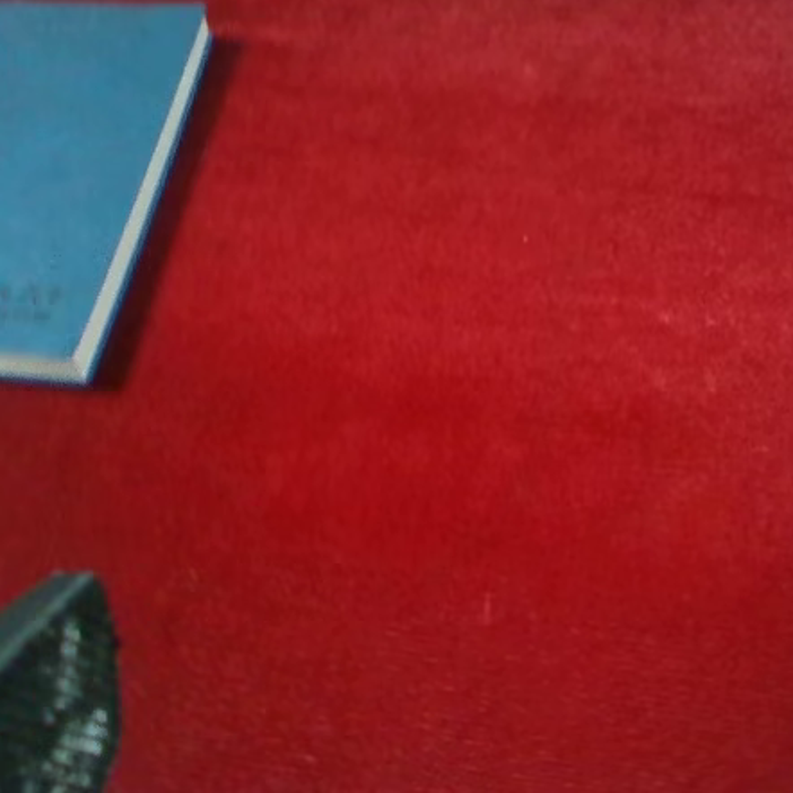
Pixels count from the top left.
Measured along the approach axis, the fingertips are short of the notebook at (38, 167) by 36.8 cm.
Taken left-right from the claw, the notebook at (38, 167) is located 19.8 cm left.
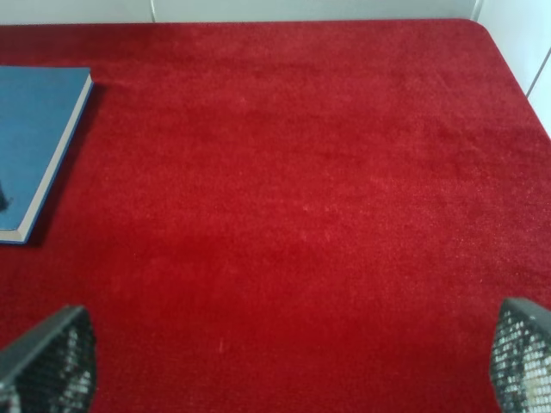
Measured along the approach axis, the fingertips are short of the notebook at (34, 137) by 36.3 cm.
Taken left-right from the claw, the notebook at (34, 137) is located 21.9 cm left.
